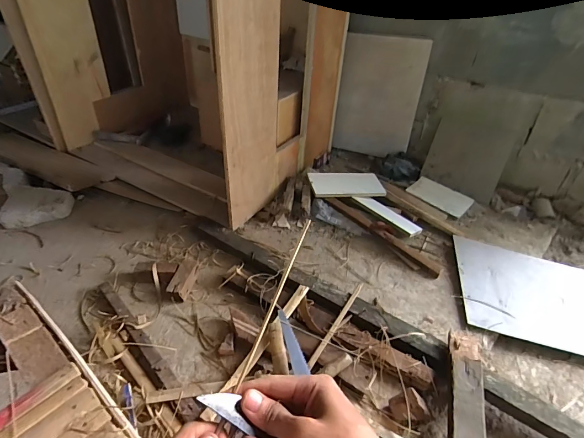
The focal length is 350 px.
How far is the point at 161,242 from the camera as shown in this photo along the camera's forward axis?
117.2cm

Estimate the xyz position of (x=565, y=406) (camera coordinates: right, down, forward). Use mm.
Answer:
(668, 459, 855)

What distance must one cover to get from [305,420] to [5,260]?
3.953ft

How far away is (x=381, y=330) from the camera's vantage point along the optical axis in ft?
2.83

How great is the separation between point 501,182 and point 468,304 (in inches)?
28.23

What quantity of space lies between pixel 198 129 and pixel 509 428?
149.4cm

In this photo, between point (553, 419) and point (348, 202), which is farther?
point (348, 202)

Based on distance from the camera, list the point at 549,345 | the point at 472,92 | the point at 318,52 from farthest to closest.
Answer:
the point at 472,92 → the point at 318,52 → the point at 549,345

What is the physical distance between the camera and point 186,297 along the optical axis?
1.00 m

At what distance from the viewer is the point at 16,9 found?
3.868 feet

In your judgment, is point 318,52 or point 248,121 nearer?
point 248,121

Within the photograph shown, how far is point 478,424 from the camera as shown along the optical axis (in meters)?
0.72

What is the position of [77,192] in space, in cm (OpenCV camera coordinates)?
(-79.3, -9.9, 129.1)

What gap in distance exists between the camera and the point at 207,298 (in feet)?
3.32

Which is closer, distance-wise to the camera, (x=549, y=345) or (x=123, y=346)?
(x=123, y=346)

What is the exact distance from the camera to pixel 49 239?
3.798ft

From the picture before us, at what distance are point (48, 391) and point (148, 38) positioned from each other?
1.61 meters

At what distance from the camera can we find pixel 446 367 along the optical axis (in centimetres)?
82.7

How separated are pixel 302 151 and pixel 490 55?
0.78 m

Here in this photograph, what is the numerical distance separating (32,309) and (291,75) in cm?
130.7

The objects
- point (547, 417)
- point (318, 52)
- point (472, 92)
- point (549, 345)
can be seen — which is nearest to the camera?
point (547, 417)

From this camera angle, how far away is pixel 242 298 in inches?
39.20

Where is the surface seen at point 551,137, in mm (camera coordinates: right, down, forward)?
(995, -312, 1341)
